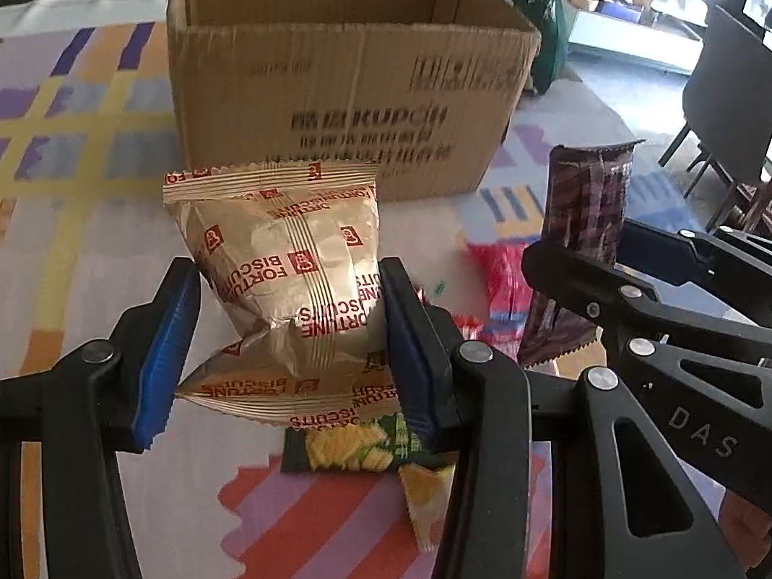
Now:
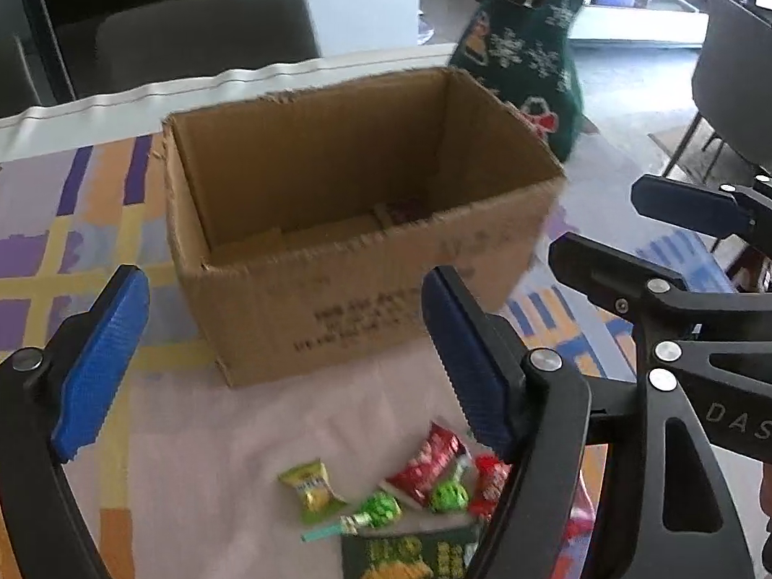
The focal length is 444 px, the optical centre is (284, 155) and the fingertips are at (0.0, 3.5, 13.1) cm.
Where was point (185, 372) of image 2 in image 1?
[149, 200]
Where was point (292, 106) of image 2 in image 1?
out of view
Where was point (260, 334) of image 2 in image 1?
[236, 129]
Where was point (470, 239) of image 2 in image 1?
[447, 68]
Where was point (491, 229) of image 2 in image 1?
[467, 63]
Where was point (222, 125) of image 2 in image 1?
out of view
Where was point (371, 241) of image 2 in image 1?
[353, 30]
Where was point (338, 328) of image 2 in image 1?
[312, 148]
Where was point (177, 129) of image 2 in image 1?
out of view
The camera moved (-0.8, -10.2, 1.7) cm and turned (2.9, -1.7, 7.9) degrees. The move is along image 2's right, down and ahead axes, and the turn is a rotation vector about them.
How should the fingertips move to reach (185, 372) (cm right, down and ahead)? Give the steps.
In image 1: (149, 200)
Lens distortion: too large to triangulate
Estimated depth: about 30.8 cm
Right of the camera: about -7.6 cm
Down from the camera: about 16.8 cm
Offset = (right, down, depth) - fingertips = (-7.6, 16.8, 30.8) - (0.0, 3.5, 13.1) = (-7.6, 13.3, 17.7) cm
Would closing now pinch that exact spot? no
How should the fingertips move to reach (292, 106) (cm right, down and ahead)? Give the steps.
In image 1: out of view, so can't triangulate
Estimated depth: about 32.7 cm
Right of the camera = (x - centre x) * depth / focal length = (292 - 284) * 32.7 / 444 = 0.6 cm
Down from the camera = (y - centre y) * depth / focal length = (106 - 155) * 32.7 / 444 = -3.6 cm
Offset = (right, down, depth) - fingertips = (0.6, -3.6, 32.7) - (0.0, 3.5, 13.1) = (0.6, -7.1, 19.6) cm
Would closing now pinch that exact spot? no
